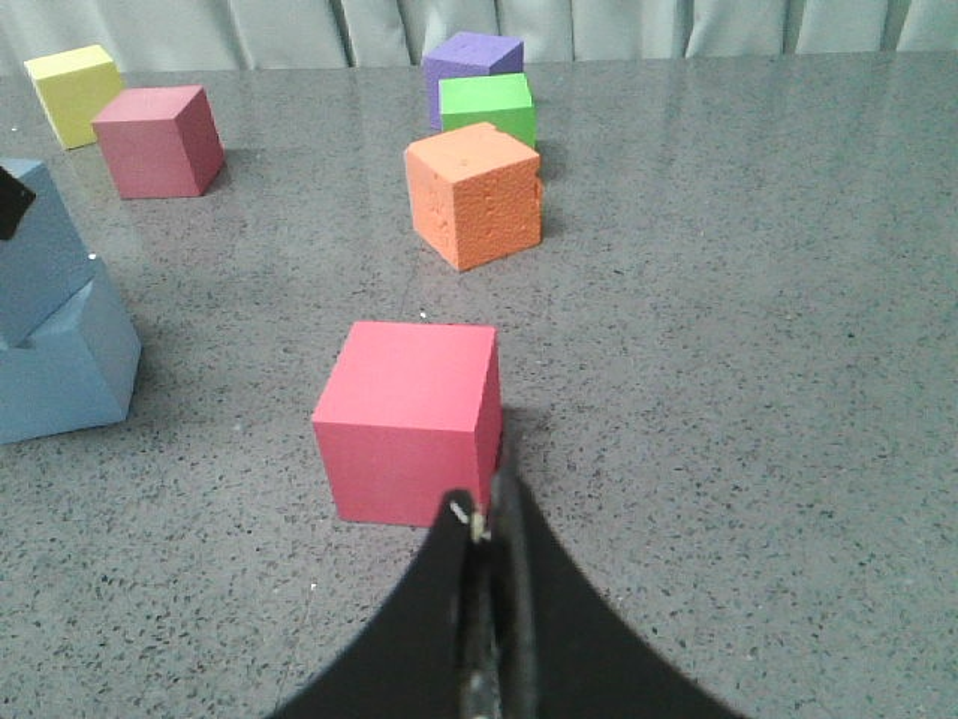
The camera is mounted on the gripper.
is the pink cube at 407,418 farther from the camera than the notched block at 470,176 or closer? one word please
Closer.
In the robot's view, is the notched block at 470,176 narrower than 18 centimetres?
Yes.
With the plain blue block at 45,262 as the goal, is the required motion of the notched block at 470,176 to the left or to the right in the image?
Left.
